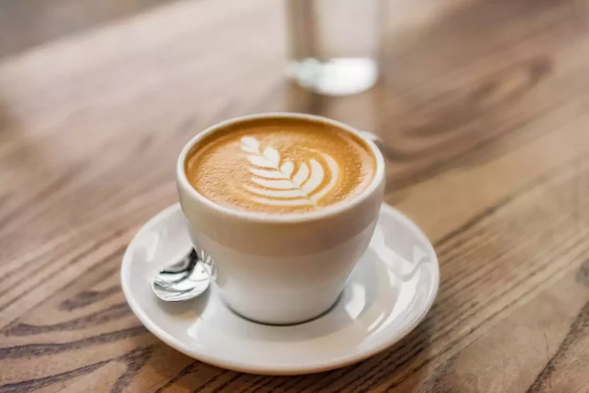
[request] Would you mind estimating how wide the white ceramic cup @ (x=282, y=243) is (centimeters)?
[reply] Just about 9.4 cm.
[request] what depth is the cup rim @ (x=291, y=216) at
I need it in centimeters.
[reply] Depth: 41.1 cm.
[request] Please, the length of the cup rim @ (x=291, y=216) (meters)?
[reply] I'd guess 0.092 m.
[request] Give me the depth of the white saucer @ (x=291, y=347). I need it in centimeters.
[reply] Depth: 42.5 cm.
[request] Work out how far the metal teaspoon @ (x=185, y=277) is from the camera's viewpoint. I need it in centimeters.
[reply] Roughly 46.7 cm from the viewpoint.
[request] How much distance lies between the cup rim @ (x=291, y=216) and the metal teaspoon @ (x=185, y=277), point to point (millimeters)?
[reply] roughly 83 mm
